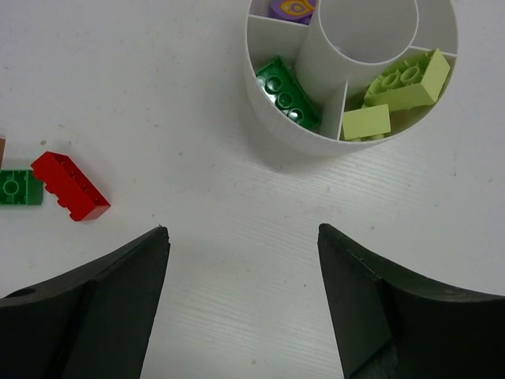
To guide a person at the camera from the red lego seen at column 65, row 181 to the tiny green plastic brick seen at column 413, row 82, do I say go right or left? Right.
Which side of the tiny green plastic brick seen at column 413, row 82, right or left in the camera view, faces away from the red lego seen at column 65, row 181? Right.
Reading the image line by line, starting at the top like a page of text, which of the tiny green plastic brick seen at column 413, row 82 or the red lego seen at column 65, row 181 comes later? The red lego.
